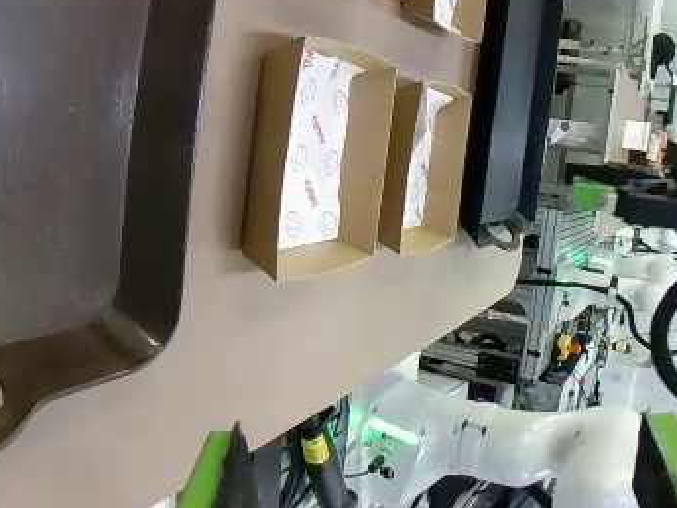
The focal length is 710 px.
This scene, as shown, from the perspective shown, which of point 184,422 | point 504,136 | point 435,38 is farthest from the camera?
point 504,136

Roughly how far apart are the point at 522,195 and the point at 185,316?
2.289 feet

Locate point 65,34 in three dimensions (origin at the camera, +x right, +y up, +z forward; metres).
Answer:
(-0.117, 0.089, 0.275)

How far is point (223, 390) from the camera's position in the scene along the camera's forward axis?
435 mm

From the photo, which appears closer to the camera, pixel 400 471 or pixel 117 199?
pixel 117 199

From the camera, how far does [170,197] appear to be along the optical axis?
32.8 centimetres

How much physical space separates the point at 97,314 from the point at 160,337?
0.105 ft

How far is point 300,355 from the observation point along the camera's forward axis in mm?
513

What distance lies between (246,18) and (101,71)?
0.116 m

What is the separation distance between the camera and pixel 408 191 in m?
0.598

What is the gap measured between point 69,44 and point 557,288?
2.225 metres

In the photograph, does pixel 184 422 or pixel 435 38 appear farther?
pixel 435 38

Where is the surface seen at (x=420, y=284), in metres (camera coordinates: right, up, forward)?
(0.080, -0.030, 0.703)

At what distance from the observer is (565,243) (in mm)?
2442

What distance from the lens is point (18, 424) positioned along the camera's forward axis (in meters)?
0.256

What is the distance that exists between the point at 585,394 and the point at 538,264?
69.4 centimetres

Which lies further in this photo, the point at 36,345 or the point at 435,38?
the point at 435,38

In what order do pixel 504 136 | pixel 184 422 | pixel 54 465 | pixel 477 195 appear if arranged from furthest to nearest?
pixel 504 136 > pixel 477 195 > pixel 184 422 > pixel 54 465

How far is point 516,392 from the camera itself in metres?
2.505

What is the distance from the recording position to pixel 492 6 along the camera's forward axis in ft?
2.466

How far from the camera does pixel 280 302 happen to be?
1.571 feet

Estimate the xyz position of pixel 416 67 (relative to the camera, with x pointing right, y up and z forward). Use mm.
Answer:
(66, 162, 605)

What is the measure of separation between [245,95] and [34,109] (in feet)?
0.499
